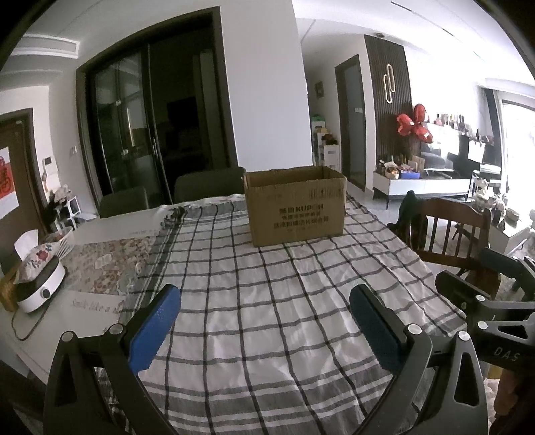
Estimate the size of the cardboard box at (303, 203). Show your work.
Physical size: about 22.6 cm
Endpoints: (247, 210), (345, 199)
Size in the image = sqrt((345 - 247)^2 + (210 - 199)^2) = 99 px
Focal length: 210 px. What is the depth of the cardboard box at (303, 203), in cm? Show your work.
Distance from the camera = focal length * physical size / size in the image = 210 * 22.6 / 99 = 47.9 cm
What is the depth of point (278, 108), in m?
1.370
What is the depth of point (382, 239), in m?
0.455
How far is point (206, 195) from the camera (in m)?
0.916
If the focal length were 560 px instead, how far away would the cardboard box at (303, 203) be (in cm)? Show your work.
Distance from the camera = focal length * physical size / size in the image = 560 * 22.6 / 99 = 127.8 cm
